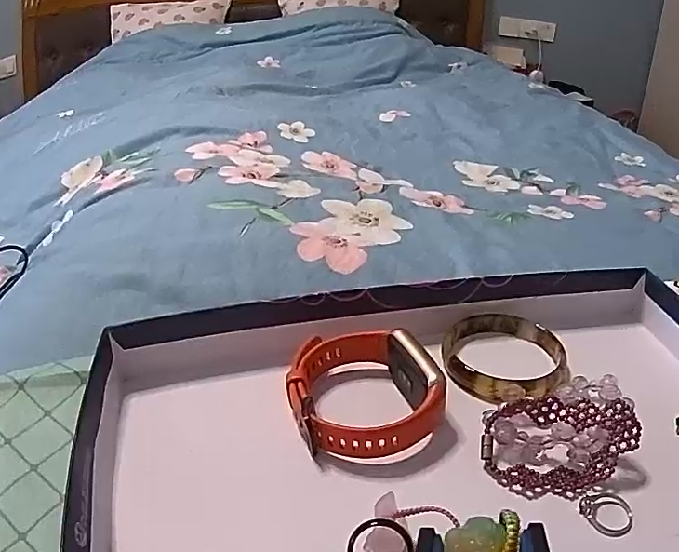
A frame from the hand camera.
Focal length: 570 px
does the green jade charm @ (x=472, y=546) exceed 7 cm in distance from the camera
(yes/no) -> yes
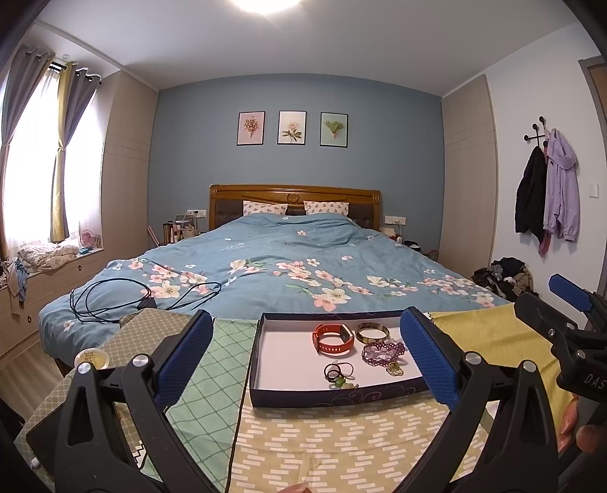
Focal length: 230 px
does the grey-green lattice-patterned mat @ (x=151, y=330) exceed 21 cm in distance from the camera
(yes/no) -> yes
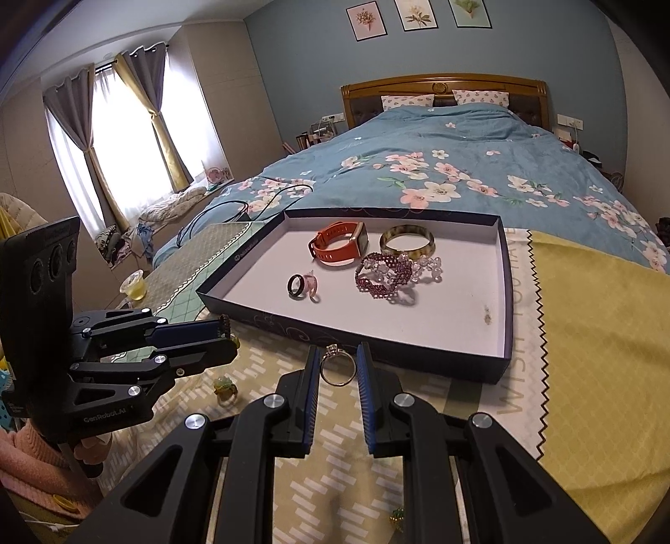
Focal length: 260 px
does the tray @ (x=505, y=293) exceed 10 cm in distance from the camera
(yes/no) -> yes
